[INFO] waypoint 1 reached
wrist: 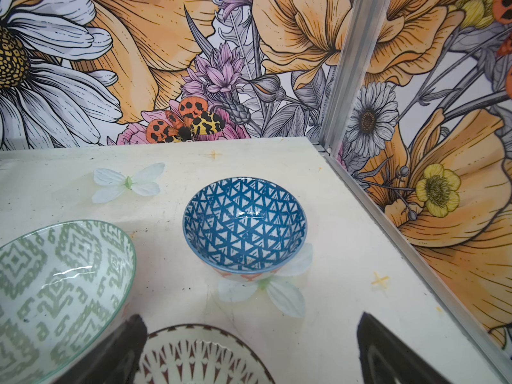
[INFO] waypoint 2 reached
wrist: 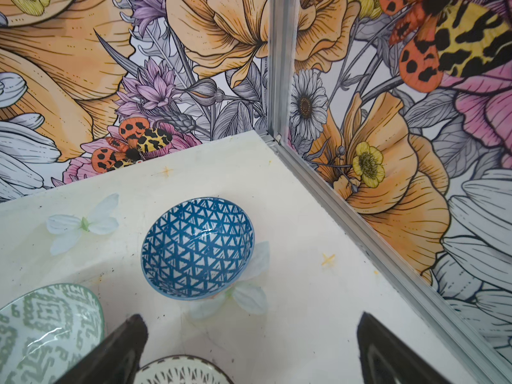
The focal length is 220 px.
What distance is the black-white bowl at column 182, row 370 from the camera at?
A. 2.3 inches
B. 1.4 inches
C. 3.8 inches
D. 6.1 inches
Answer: D.
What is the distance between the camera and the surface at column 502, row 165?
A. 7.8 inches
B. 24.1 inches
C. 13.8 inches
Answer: A.
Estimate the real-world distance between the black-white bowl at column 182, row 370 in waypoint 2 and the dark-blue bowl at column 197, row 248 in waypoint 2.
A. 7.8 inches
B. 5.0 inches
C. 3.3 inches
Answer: B.
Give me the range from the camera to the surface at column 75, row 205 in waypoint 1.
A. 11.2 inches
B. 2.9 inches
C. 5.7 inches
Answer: A.
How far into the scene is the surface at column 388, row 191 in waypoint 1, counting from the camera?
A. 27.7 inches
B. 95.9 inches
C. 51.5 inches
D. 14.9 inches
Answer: D.
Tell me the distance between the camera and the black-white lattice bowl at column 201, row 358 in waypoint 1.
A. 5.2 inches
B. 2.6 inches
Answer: A.
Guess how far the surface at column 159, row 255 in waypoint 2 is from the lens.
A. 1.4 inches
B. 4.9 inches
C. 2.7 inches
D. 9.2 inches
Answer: D.
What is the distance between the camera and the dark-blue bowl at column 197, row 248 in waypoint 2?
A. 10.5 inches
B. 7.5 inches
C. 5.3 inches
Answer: A.
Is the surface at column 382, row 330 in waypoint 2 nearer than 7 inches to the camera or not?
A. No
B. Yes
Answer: B.
